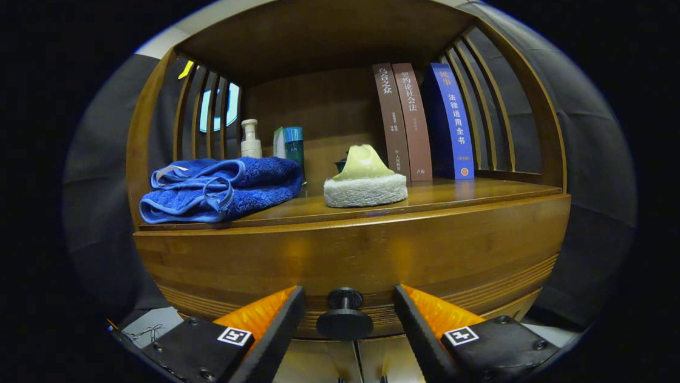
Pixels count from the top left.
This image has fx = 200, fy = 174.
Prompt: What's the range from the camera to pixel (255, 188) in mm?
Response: roughly 192 mm

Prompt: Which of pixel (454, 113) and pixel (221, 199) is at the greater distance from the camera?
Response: pixel (454, 113)

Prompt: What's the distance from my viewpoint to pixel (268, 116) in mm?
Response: roughly 477 mm

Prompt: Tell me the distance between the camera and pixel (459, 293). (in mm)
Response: roughly 122 mm

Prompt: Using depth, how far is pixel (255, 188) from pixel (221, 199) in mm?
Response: roughly 56 mm

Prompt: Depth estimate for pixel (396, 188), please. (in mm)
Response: roughly 157 mm

